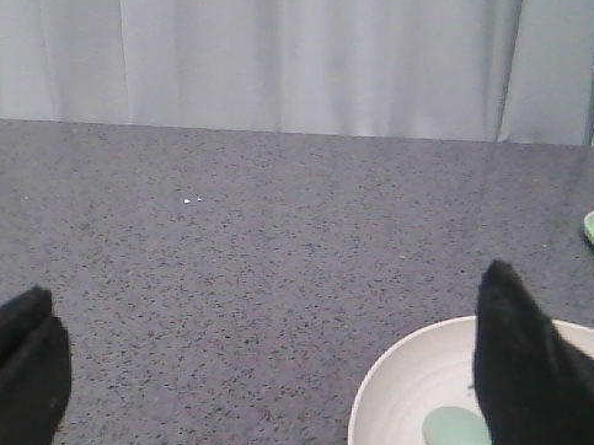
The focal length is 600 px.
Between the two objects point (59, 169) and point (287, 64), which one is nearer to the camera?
point (59, 169)

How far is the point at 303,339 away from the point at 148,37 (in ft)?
1.381

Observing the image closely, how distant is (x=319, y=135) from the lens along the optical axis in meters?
0.717

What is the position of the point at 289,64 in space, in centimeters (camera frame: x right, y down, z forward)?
(-0.8, -18.0, 68.1)

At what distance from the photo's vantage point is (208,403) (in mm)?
358

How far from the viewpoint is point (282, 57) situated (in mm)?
677

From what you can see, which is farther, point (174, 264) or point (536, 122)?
point (536, 122)

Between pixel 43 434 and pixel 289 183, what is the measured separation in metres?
0.522

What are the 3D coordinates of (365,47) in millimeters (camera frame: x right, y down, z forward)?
(77, -195, 669)

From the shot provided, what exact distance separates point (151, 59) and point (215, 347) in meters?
0.404

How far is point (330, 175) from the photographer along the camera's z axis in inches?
24.70

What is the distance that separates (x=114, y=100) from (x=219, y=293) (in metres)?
0.362

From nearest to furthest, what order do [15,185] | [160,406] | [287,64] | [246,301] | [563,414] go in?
[563,414]
[160,406]
[246,301]
[15,185]
[287,64]

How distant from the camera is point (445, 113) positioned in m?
0.708

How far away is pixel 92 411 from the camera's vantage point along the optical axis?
0.350 meters

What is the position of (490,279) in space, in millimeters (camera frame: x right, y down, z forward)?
(33, 10, 104)

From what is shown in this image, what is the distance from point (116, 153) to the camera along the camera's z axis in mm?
652

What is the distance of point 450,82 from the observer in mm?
688

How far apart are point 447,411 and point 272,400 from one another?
0.330ft

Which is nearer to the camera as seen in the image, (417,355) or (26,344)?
(26,344)

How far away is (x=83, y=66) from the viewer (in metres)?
0.687

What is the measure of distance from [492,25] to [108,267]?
1.549 feet

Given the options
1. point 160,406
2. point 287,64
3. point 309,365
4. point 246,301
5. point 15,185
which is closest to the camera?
point 160,406
